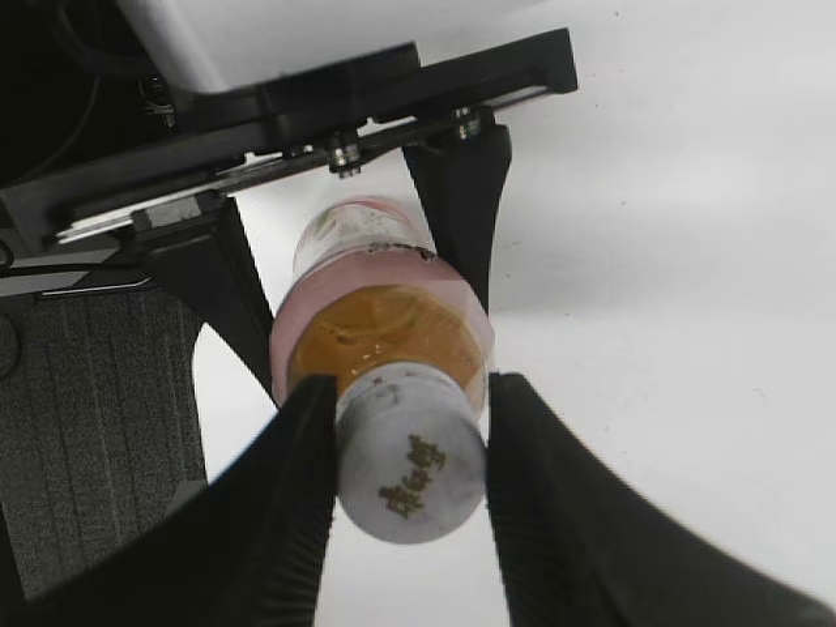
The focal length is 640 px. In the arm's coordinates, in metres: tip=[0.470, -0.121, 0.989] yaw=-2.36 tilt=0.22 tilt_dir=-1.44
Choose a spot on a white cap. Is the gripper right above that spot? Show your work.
White cap: pixel (409, 470)
Going straight down, the gripper lands at: (414, 423)
Gap right in the image ≈ -0.002 m
Gap up in the image ≈ -0.006 m
Image right, in the arm's axes = (cos(yaw), sin(yaw)) = (cos(-2.36), sin(-2.36)) = (-0.710, -0.704)
Image up, in the arm's axes = (-sin(yaw), cos(yaw)) = (0.704, -0.710)
Move = gap right · image right + gap up · image up = -0.002 · (-0.710, -0.704) + (-0.006) · (0.704, -0.710) = (-0.003, 0.006) m
Goal = tip + move = (0.470, -0.121) + (-0.003, 0.006) = (0.467, -0.115) m
Distance to move = √((-0.003)² + 0.006²) = 0.007 m
Lined up (within 0.02 m)? 0.007 < 0.02, so yes
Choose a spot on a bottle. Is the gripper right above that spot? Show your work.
Bottle: pixel (379, 314)
Going straight down, the gripper lands at: (414, 423)
Gap right in the image ≈ -0.004 m
Gap up in the image ≈ 0.011 m
Image right, in the arm's axes = (cos(yaw), sin(yaw)) = (cos(-2.36), sin(-2.36)) = (-0.710, -0.704)
Image up, in the arm's axes = (-sin(yaw), cos(yaw)) = (0.704, -0.710)
Move = gap right · image right + gap up · image up = -0.004 · (-0.710, -0.704) + 0.011 · (0.704, -0.710) = (0.011, -0.005) m
Goal = tip + move = (0.470, -0.121) + (0.011, -0.005) = (0.481, -0.126) m
Distance to move = √(0.011² + (-0.005)²) = 0.012 m
Lined up (within 0.02 m)? 0.012 < 0.02, so yes
